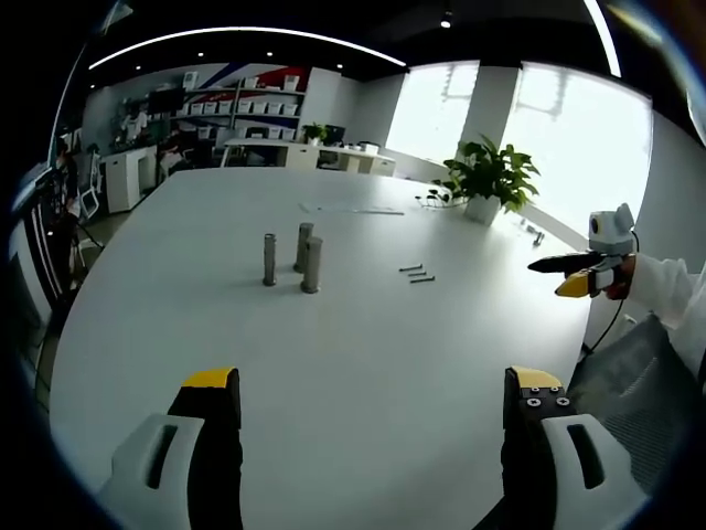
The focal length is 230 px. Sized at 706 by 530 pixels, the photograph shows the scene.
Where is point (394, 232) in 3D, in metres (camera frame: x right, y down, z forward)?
(0.057, -0.082, 0.510)

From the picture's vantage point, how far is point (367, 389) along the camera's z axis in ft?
0.603

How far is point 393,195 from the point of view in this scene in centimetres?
83.3

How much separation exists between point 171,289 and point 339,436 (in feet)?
0.816

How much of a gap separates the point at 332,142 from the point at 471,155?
10.175 feet

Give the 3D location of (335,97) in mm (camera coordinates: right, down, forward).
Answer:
(-752, -3933, 4259)

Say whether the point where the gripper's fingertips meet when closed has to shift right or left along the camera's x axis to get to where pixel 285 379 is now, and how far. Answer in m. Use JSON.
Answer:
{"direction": "left", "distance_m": 0.074}

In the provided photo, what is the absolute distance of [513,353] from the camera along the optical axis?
0.254 m

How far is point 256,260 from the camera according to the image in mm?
305

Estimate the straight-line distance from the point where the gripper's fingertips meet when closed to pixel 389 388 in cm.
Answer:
8.8

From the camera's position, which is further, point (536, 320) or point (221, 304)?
point (536, 320)

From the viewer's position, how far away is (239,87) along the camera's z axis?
304.4 cm

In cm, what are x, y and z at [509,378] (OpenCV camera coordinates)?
(7.2, 5.6, 9.5)

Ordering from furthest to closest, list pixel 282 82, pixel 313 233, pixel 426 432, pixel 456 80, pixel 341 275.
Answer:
1. pixel 282 82
2. pixel 456 80
3. pixel 313 233
4. pixel 341 275
5. pixel 426 432

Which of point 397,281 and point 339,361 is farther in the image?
point 397,281

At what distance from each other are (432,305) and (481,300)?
4.05 inches

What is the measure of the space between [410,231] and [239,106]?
4964 millimetres

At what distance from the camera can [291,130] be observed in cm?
413.9

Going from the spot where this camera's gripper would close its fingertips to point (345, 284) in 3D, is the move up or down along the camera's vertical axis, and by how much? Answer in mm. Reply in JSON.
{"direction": "up", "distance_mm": 39}

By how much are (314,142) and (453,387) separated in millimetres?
3397

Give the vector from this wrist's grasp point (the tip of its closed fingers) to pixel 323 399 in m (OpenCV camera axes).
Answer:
(-0.040, 0.046, 0.051)

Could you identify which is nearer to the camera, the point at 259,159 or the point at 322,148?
the point at 322,148

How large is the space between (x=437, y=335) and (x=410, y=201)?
665 mm

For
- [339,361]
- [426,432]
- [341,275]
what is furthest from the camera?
[341,275]

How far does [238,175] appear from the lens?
70.9cm

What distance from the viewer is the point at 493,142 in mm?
2185

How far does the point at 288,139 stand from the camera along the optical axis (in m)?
4.186
